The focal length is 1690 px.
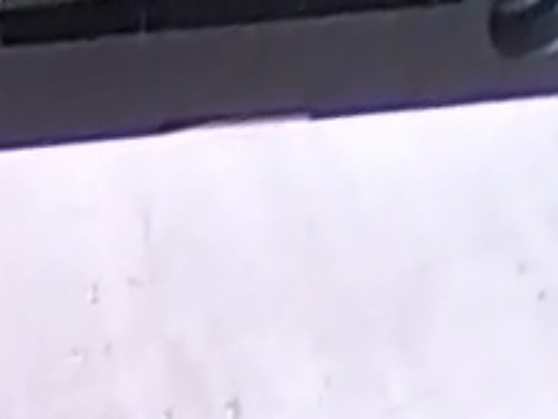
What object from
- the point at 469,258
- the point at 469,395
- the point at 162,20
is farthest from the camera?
the point at 162,20

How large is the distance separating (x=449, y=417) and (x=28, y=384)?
0.283ft

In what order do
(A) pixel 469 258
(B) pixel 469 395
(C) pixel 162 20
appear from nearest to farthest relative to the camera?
(B) pixel 469 395 → (A) pixel 469 258 → (C) pixel 162 20

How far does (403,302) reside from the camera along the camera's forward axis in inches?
14.72

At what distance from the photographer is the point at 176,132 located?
435mm

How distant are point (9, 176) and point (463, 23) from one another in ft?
0.397

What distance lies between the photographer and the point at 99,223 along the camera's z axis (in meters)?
0.399

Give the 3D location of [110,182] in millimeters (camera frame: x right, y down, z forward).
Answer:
(-41, -7, 415)

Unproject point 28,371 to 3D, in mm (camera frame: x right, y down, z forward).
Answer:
(-52, 34, 349)

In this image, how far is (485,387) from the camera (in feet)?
1.143

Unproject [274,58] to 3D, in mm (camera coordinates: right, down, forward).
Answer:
(-1, -38, 435)

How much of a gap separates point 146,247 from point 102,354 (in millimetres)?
39

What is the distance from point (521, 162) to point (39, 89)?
0.393ft

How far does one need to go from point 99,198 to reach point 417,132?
0.085m

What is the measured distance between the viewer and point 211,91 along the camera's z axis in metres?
0.435

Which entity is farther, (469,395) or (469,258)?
(469,258)

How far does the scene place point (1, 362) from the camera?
13.87 inches

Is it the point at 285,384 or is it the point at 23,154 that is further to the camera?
the point at 23,154

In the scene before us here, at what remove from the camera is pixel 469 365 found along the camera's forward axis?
0.355 meters

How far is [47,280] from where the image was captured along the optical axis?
1.235 ft

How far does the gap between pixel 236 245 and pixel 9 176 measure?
0.208ft

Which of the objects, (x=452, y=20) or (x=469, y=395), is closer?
(x=469, y=395)

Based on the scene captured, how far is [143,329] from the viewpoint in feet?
1.205
